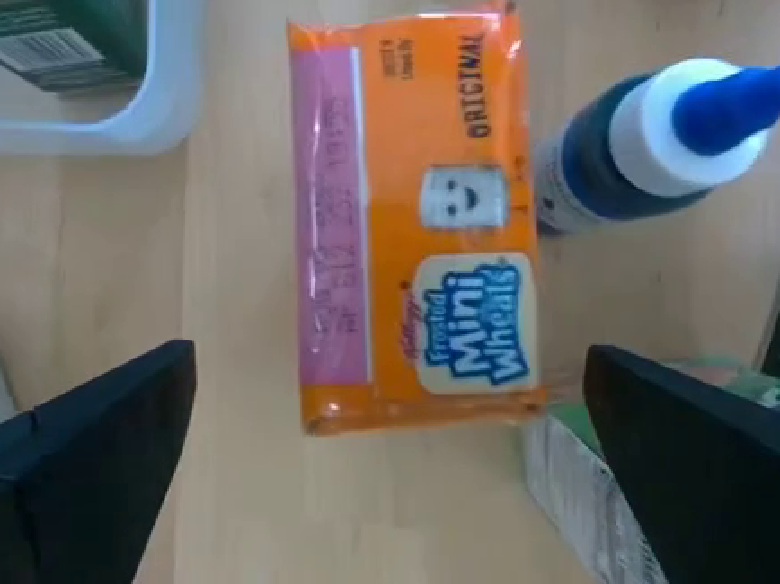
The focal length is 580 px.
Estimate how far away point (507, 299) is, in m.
0.09
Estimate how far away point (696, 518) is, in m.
0.08
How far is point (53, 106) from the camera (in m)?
0.22
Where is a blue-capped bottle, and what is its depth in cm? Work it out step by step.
Location: (665, 137)
Edges: (653, 74), (694, 201)
Size in the image = √((694 − 653)² + (201 − 74)²) = 133 px
Physical size ≈ 2.9 cm
Depth = focal length × physical size / size in the image = 580 × 2.9 / 133 = 12.6 cm
